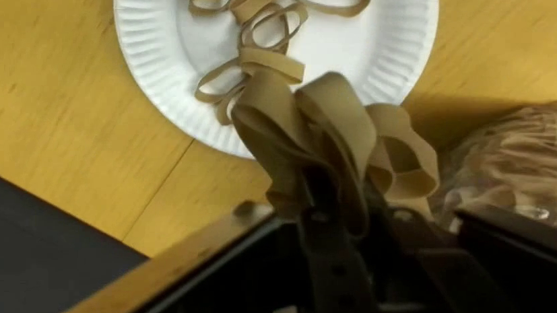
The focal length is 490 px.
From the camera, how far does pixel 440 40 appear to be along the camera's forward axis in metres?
0.358

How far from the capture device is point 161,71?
38.2 centimetres

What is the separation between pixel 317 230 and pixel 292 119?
0.046 metres

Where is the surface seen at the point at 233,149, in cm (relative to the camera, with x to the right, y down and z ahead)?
(-3.8, -0.6, 41.3)

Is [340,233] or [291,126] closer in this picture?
[340,233]

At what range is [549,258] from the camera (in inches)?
4.32

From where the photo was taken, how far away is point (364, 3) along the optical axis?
1.121ft

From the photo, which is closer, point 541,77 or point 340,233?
point 340,233

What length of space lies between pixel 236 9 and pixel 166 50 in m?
0.066

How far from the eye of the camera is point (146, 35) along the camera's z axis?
0.366 m

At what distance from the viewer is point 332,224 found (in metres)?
0.121

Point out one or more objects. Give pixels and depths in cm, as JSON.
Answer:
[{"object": "paper plate", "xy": [144, 17], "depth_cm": 35.8}]

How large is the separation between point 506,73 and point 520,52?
0.017m

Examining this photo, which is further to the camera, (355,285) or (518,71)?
(518,71)

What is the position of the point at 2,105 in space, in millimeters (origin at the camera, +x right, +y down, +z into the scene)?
(-244, -45, 424)

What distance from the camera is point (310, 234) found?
0.376ft

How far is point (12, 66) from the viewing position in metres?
0.401

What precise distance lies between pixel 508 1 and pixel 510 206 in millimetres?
158
